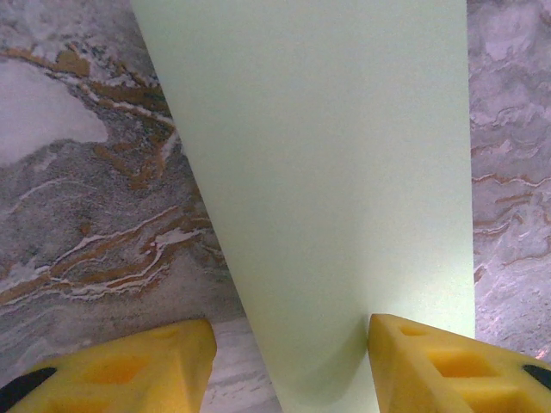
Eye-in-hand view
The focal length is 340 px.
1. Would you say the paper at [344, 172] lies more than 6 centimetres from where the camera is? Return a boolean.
true
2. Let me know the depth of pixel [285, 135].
8.1 centimetres
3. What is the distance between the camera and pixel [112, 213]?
7.4 centimetres
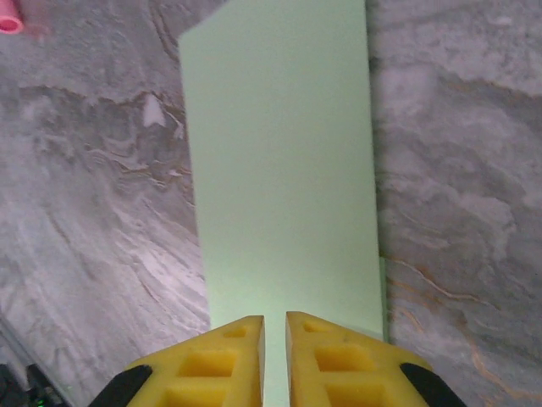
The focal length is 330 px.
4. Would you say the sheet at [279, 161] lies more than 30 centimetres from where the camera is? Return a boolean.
false
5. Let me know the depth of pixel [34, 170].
34.0 centimetres
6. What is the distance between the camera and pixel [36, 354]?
44.5 centimetres
